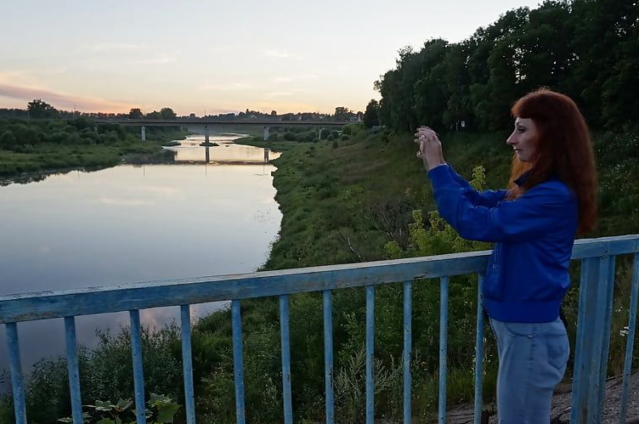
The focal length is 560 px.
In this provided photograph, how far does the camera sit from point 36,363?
335 inches

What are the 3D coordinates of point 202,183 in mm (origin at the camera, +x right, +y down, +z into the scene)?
(-9304, -2285, 45254)

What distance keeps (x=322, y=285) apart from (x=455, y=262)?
2.02 feet

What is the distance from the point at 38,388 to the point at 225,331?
15.2 ft

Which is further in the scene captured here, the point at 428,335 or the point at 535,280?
the point at 428,335

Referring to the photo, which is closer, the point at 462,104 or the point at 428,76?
the point at 462,104

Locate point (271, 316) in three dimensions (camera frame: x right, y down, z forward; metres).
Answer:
(-1.04, 2.29, 12.24)

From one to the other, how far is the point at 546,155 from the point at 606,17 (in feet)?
79.1

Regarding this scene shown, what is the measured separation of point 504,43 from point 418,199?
11.5 m

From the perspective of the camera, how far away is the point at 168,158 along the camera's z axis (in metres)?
74.2

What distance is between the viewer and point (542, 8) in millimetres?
28522

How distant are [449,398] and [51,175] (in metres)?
52.0

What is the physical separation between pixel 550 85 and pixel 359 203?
10754 millimetres

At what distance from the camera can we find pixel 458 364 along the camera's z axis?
6078mm

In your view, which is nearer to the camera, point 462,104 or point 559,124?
point 559,124

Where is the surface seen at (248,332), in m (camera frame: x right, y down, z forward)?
(-1.44, 2.46, 11.43)

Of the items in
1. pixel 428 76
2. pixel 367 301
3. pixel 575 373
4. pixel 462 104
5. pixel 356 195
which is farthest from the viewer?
pixel 428 76

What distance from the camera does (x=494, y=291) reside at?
2.11 metres

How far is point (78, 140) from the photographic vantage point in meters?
79.3

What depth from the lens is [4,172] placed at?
4931cm

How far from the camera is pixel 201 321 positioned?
12.3 meters

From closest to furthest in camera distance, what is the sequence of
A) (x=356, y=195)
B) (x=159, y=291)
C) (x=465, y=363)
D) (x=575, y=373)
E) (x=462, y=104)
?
(x=159, y=291) → (x=575, y=373) → (x=465, y=363) → (x=356, y=195) → (x=462, y=104)

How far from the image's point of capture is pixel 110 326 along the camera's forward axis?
12.5 m
